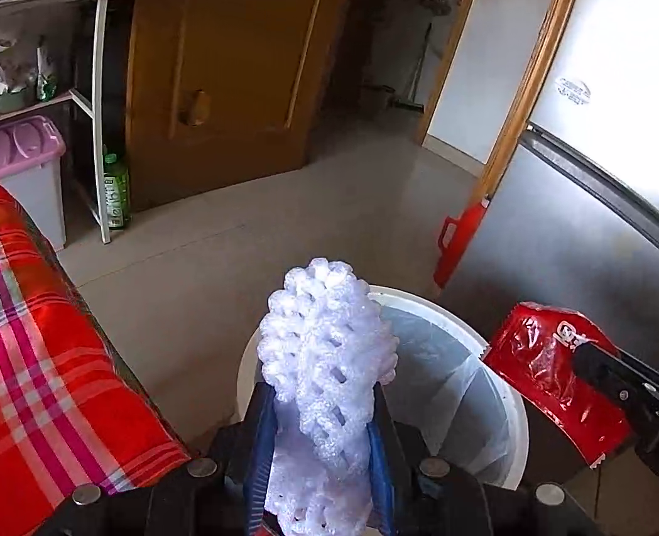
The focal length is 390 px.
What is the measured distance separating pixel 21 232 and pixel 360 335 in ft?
1.047

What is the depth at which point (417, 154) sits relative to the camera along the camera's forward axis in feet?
7.515

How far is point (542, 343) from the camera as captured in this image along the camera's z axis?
0.583 feet

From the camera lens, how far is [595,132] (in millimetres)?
439

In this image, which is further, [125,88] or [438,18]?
[438,18]

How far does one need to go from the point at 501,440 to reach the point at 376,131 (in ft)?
7.931

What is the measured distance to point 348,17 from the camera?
2341 millimetres

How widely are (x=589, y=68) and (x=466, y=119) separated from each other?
77.89 inches

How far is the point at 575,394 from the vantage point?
0.158 m

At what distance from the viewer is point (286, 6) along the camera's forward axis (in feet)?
3.534

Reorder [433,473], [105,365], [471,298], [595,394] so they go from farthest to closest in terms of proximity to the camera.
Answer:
1. [471,298]
2. [105,365]
3. [595,394]
4. [433,473]

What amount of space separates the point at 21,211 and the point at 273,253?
0.885m

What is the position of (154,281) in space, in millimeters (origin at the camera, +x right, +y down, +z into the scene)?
(-463, 32, 952)

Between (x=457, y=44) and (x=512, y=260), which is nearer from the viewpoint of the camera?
(x=512, y=260)

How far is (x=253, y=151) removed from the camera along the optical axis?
4.546 feet

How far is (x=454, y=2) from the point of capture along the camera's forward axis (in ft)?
9.022

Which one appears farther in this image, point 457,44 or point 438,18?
point 438,18

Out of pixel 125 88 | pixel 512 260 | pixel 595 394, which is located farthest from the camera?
pixel 125 88

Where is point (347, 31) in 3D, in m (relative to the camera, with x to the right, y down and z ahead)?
(0.138, -1.717, 2.413)

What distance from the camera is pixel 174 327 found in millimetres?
859

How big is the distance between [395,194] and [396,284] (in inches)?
26.03

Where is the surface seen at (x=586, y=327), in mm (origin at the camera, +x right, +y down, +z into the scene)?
(135, 29, 169)

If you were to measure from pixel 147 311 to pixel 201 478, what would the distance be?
0.908 metres
